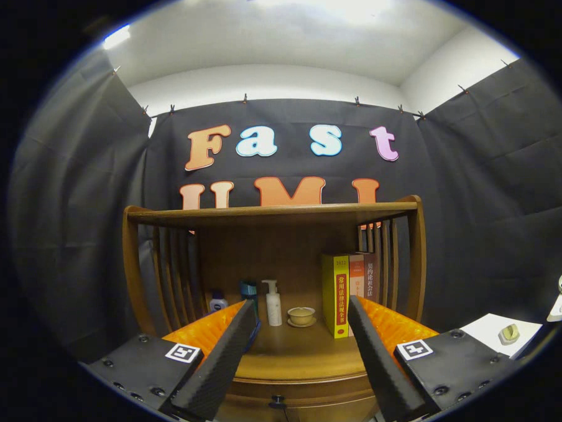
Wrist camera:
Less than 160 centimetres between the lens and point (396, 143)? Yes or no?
Yes
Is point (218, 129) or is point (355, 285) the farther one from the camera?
Point (218, 129)
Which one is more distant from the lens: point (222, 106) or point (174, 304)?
Point (222, 106)
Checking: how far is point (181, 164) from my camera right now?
About 112.2 centimetres
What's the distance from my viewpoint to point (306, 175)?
About 111.8 centimetres
